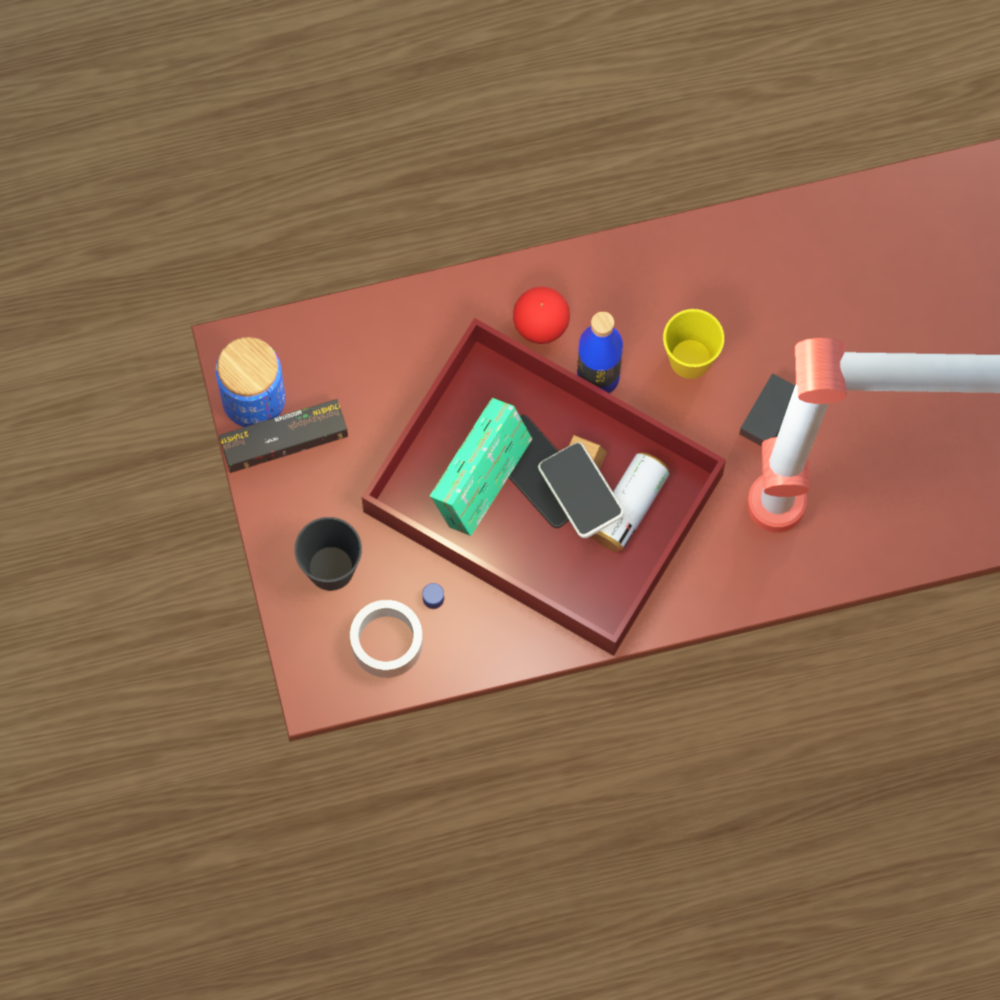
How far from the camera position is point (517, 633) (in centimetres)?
545.2

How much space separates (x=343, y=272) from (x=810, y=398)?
1773 mm

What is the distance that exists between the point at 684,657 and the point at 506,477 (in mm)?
989

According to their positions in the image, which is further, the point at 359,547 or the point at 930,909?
the point at 930,909

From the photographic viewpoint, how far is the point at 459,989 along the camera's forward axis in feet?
20.449

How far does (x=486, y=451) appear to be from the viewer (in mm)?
5412

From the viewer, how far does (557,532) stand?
5.490 meters

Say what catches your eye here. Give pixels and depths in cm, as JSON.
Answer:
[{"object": "cup", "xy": [693, 342], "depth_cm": 556.6}, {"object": "cylinder", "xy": [433, 596], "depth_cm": 543.6}]

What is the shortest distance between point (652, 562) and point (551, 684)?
3.037 feet

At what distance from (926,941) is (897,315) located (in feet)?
3.839

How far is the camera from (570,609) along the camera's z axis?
5459mm

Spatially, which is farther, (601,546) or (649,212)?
(649,212)

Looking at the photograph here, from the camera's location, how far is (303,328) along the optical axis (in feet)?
18.292

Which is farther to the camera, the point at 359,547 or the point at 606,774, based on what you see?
the point at 606,774

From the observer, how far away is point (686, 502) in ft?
18.051

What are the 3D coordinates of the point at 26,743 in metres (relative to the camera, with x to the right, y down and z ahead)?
(-0.753, 0.387, 6.342)

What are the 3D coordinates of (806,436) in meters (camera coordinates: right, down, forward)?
(0.393, -0.081, 5.119)

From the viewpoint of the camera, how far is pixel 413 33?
21.932 ft
